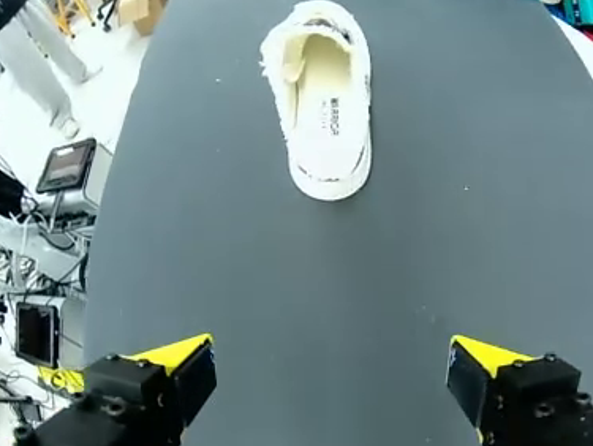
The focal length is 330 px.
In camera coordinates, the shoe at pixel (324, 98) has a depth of 33 centimetres.
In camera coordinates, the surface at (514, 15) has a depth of 37 centimetres.
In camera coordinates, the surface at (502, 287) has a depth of 26 centimetres.
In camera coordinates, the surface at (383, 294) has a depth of 28 centimetres.
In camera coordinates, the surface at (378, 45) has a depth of 38 centimetres.
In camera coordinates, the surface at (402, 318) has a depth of 27 centimetres.
